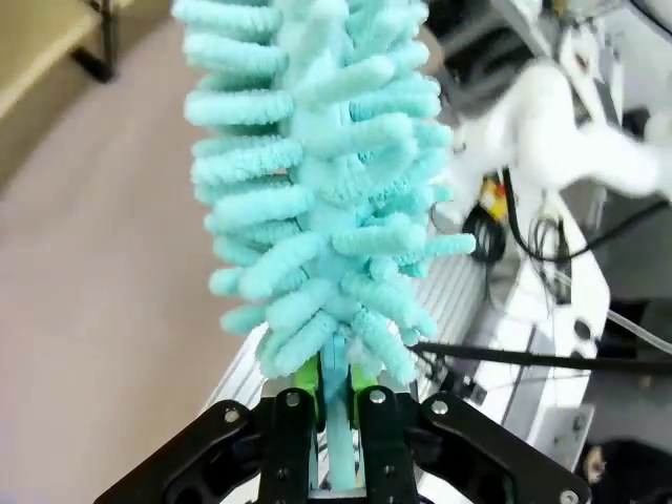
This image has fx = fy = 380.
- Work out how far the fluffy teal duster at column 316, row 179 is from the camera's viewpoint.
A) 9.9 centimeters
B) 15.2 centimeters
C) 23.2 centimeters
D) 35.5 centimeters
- A)
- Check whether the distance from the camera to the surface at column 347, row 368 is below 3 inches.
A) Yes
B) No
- B)
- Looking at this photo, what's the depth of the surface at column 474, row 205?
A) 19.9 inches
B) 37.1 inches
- B)
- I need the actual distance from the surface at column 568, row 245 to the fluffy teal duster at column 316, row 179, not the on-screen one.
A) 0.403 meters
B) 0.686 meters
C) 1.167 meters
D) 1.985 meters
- C)
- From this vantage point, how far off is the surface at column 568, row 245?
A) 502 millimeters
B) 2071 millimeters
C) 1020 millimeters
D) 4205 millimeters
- C)
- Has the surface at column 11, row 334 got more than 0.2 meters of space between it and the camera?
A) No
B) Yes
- B)
